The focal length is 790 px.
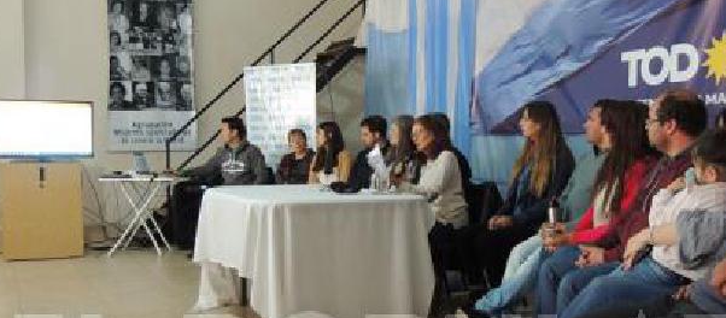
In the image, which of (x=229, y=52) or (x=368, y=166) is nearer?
(x=368, y=166)

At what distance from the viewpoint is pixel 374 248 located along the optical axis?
11.5 ft

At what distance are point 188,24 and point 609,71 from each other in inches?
185

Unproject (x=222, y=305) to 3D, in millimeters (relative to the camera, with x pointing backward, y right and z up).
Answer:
(-4433, -789, -824)

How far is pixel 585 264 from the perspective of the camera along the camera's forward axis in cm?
288

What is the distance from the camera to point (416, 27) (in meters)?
5.90

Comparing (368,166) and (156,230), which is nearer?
(368,166)

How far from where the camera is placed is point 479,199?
4.33 m

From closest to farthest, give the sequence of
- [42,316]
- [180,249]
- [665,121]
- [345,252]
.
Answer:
[665,121], [345,252], [42,316], [180,249]

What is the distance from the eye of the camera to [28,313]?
14.2 feet

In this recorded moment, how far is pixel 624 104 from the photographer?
327 cm

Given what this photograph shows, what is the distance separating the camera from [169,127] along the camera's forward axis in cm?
754

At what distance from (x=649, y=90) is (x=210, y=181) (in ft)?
13.3

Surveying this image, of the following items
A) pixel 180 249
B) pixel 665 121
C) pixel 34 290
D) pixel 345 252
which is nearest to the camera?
pixel 665 121

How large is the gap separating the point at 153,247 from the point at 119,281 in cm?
164

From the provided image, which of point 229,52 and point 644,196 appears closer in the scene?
point 644,196

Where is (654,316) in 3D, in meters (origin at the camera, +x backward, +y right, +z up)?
(-2.07, 0.78, -0.42)

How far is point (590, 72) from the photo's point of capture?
4.12m

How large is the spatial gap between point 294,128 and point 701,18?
11.8 feet

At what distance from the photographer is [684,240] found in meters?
2.25

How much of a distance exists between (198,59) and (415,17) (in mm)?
2615

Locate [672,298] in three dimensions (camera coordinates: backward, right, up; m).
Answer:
(-2.25, 0.90, -0.41)

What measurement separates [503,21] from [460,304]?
181cm
